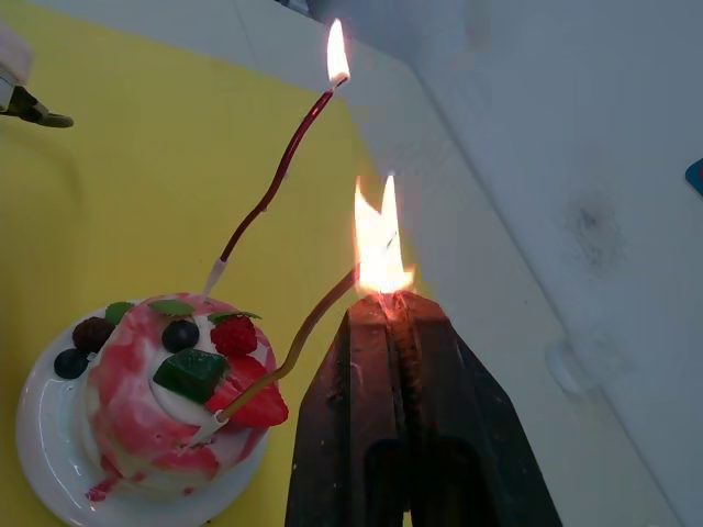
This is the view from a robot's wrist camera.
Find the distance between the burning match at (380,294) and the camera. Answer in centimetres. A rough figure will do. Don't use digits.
ten centimetres
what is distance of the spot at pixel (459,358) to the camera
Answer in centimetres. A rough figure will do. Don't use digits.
seven centimetres
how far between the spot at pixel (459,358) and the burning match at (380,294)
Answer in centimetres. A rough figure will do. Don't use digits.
three centimetres
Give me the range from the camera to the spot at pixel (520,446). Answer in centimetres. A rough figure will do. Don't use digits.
six centimetres
